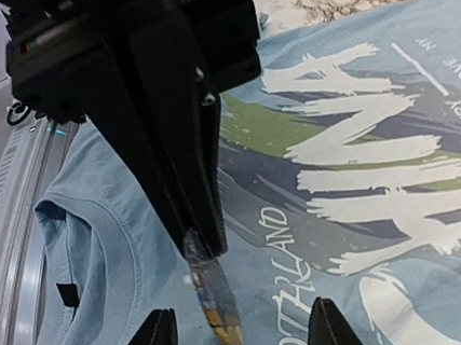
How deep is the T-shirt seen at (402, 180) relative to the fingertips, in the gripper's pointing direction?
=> about 11.6cm
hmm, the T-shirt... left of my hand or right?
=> right
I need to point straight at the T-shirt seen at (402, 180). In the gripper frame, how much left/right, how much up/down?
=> right by 10.5cm / down by 2.8cm
